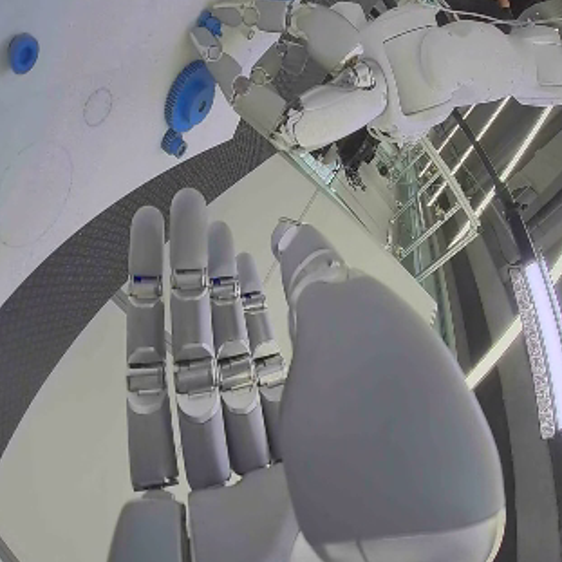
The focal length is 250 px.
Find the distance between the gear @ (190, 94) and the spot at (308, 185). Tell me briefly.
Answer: Looks like 942 millimetres.
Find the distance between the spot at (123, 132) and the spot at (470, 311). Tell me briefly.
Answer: Looks like 2587 millimetres.
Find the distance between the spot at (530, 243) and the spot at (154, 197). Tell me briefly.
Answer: Looks like 758 millimetres.
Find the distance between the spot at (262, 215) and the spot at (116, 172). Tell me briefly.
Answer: Looks like 820 millimetres.
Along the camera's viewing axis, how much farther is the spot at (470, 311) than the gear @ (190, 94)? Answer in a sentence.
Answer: Depth difference is 1681 millimetres.
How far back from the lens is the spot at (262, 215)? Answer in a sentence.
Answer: It's about 992 millimetres away.
